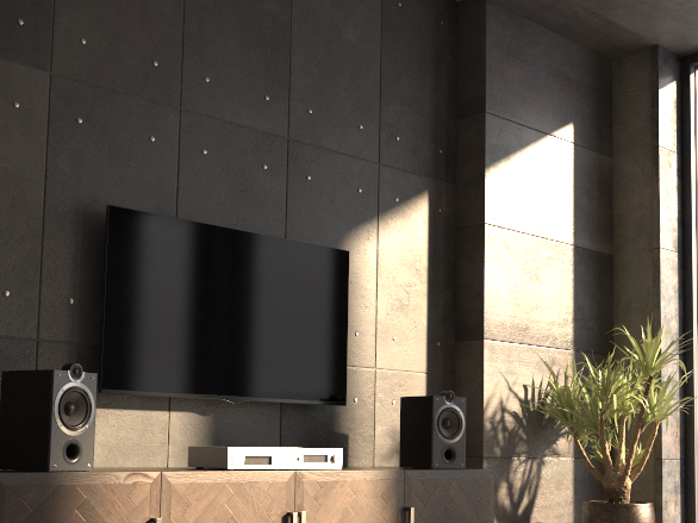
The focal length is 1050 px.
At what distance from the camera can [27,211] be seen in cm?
393

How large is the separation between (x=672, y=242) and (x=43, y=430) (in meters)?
4.02

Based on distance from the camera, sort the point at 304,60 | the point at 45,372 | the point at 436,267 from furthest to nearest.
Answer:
the point at 436,267 > the point at 304,60 > the point at 45,372

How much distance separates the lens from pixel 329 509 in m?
4.08

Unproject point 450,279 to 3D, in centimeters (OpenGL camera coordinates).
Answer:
(54, -10, -553)

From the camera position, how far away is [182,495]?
363 centimetres

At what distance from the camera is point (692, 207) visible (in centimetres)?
618

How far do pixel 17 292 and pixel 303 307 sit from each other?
1303mm

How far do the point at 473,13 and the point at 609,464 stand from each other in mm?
2486

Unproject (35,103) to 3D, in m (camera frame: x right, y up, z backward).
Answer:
(-1.17, 0.59, -4.01)

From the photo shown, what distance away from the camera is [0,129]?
12.8ft

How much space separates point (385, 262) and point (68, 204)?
5.62ft

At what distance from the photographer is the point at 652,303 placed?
6.02m

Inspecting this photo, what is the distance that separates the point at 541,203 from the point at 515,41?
2.91 feet

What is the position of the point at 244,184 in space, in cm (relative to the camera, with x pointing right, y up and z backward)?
(-46, 34, -465)

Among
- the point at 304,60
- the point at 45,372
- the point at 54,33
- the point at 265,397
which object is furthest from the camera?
the point at 304,60

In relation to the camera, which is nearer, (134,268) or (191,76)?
(134,268)

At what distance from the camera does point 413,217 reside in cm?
538

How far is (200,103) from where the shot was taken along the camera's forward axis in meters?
4.54

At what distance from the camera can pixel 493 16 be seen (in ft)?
18.7

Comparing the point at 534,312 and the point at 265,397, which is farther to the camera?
the point at 534,312

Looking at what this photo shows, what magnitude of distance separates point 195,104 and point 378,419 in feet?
5.62

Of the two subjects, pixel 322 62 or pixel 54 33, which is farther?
pixel 322 62
